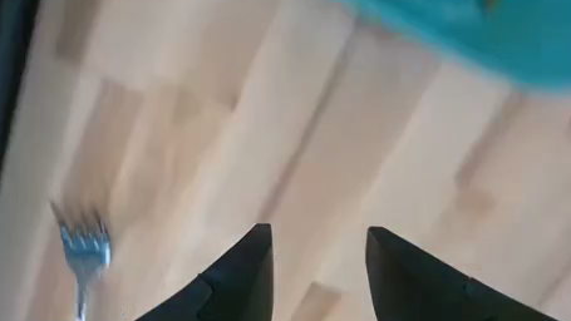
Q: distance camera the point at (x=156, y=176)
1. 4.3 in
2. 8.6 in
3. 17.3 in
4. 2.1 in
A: 2
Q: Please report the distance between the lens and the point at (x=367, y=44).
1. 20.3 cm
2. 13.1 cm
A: 1
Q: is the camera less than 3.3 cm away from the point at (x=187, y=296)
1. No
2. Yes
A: 1
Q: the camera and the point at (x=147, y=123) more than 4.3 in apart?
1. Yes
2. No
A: 1
